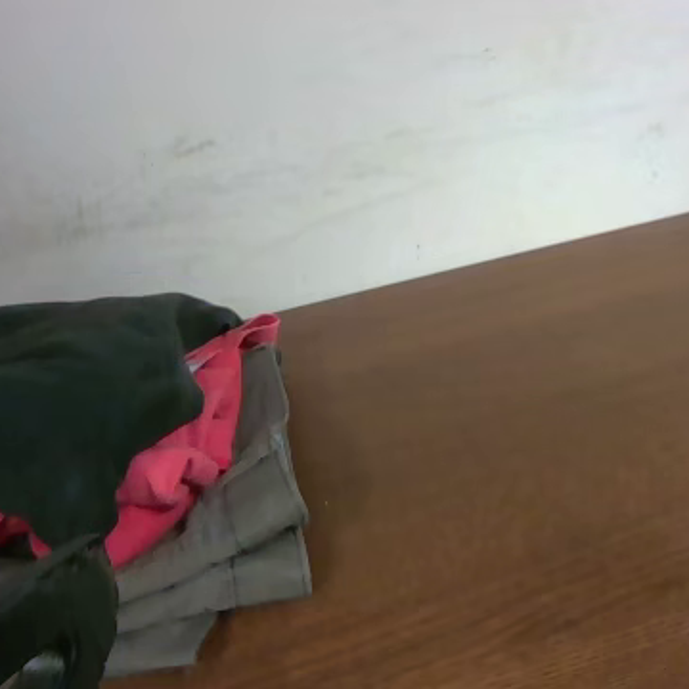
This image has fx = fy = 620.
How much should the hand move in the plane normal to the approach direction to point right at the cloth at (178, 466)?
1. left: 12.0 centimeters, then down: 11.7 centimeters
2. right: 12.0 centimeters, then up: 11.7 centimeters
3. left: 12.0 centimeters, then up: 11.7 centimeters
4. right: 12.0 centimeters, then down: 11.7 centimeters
1. left: 12.0 centimeters, then down: 11.7 centimeters
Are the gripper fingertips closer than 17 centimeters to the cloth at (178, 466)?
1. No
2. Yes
1. No
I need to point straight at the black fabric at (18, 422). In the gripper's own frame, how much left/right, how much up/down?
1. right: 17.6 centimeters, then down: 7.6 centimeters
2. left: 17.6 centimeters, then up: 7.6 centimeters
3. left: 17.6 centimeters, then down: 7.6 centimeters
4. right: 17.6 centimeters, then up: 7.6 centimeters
3. left: 17.6 centimeters, then down: 7.6 centimeters
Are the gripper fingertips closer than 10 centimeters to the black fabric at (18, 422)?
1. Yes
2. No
2. No
